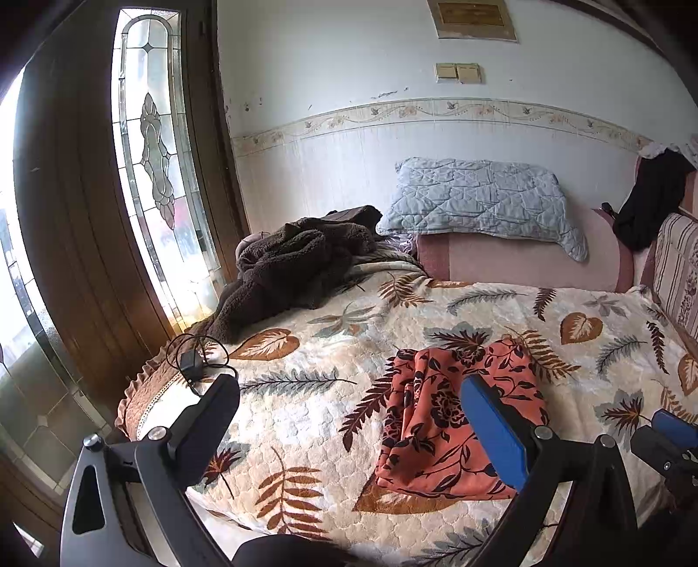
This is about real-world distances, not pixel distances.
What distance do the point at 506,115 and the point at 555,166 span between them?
0.882 feet

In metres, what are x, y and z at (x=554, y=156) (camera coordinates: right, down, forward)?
(0.784, -0.548, 0.678)

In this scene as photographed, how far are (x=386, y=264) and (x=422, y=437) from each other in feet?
1.90

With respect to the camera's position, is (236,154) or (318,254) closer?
(318,254)

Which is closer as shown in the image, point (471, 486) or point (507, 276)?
point (471, 486)

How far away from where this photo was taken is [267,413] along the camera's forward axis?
0.40 meters

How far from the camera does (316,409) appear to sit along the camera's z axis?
0.40 meters

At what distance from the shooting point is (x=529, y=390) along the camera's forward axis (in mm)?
314

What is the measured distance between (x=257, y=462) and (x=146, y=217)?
927 millimetres

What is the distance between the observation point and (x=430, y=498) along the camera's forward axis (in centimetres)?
24.5

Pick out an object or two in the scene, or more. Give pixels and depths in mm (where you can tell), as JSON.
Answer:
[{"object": "wooden glass-panelled door", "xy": [87, 218]}, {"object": "leaf-patterned bedspread", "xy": [306, 415], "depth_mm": 396}, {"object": "brown fleece garment", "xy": [288, 266], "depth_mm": 661}, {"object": "grey quilted pillow", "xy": [476, 201], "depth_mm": 631}]

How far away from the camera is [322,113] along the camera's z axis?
0.93 meters

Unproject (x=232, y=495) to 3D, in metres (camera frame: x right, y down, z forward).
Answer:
(-0.166, 0.280, 0.283)

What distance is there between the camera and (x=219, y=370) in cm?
50.0

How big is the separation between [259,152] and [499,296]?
1191mm

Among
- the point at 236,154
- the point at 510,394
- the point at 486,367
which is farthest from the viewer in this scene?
the point at 236,154

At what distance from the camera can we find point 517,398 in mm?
301

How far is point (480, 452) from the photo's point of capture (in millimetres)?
244
